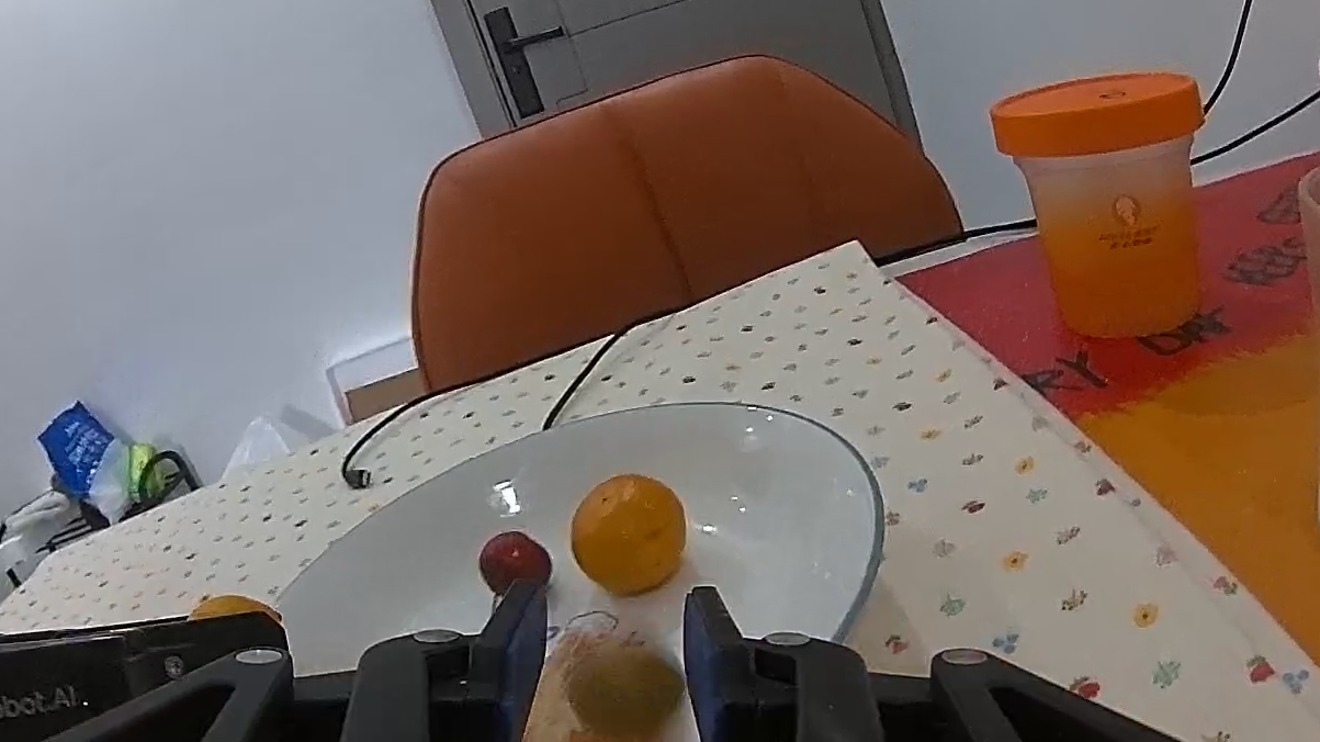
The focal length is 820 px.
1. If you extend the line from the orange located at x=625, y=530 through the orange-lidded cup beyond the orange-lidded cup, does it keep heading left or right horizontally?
right
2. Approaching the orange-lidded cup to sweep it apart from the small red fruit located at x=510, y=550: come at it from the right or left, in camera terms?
left
